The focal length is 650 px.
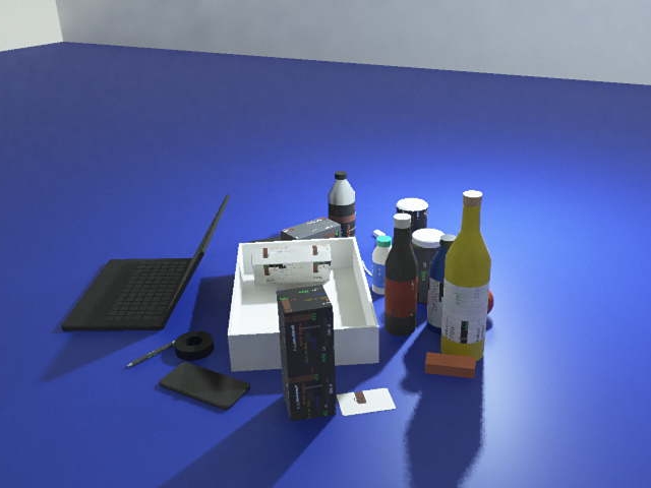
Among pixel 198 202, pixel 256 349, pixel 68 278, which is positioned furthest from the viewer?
pixel 198 202

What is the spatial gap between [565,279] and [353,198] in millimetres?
510

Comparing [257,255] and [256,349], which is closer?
[256,349]

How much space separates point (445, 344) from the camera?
1164 millimetres

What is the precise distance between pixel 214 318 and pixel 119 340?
0.186 m

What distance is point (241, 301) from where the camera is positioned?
1.369 m

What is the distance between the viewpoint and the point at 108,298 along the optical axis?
4.522 feet

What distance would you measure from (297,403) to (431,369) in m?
0.254

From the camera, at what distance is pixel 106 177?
216.2 centimetres

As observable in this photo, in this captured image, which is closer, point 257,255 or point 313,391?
point 313,391

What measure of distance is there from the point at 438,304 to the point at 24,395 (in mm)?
743

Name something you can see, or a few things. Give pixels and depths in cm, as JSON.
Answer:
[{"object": "bottle", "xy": [342, 204], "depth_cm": 157.3}, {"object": "laptop", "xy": [137, 291], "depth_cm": 140.1}, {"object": "pen", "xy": [151, 354], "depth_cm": 119.0}]

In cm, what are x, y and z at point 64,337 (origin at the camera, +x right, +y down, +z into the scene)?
(-50.9, 18.2, 126.6)

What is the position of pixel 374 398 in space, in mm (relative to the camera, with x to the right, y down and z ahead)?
(80, 251, 1071)

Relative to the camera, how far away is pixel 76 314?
1.320m

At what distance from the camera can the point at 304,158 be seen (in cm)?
228.6

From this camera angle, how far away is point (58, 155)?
2.422 m

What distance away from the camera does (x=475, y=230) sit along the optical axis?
107.4 centimetres
